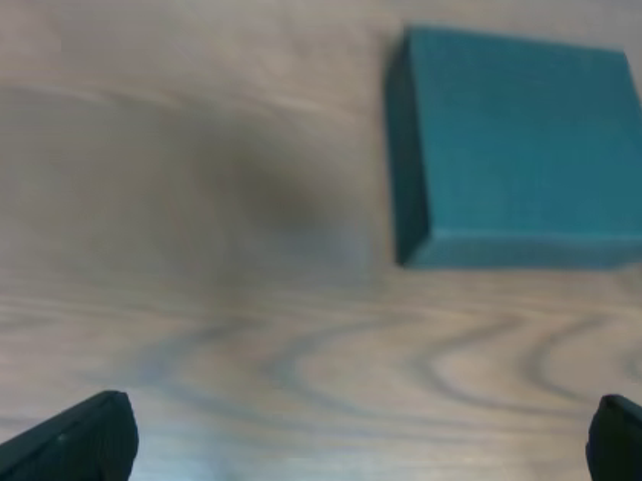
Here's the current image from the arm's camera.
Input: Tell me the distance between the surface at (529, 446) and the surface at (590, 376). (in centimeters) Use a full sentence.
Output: The surface at (529, 446) and the surface at (590, 376) are 8.4 centimeters apart.
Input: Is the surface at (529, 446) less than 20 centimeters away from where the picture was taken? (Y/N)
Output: N
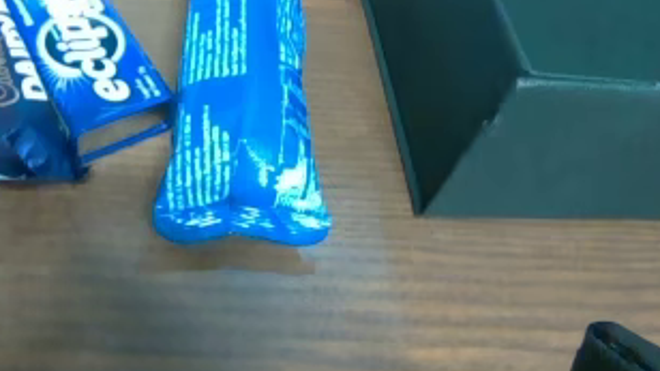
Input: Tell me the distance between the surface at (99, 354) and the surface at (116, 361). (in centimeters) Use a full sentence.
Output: The surface at (99, 354) and the surface at (116, 361) are 0.6 centimeters apart.
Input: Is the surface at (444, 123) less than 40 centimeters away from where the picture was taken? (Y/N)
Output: Y
